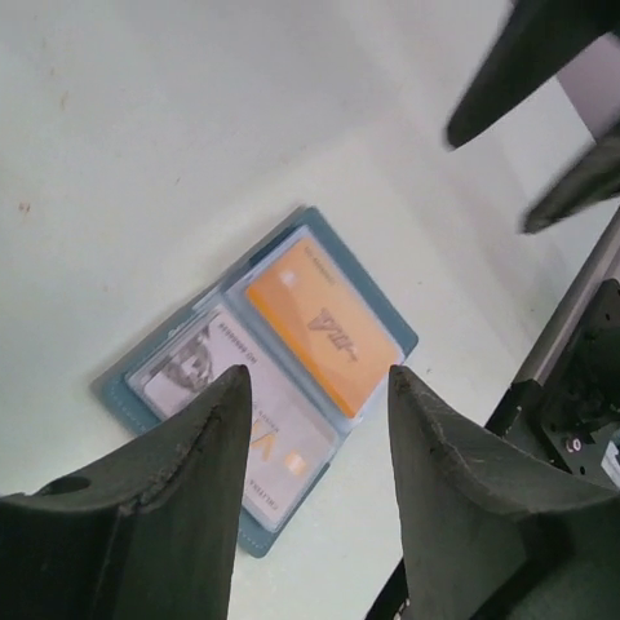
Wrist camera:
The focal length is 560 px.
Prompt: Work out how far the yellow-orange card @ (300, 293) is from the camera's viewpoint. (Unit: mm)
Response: 285 mm

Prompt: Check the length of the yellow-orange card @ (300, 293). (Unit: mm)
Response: 86 mm

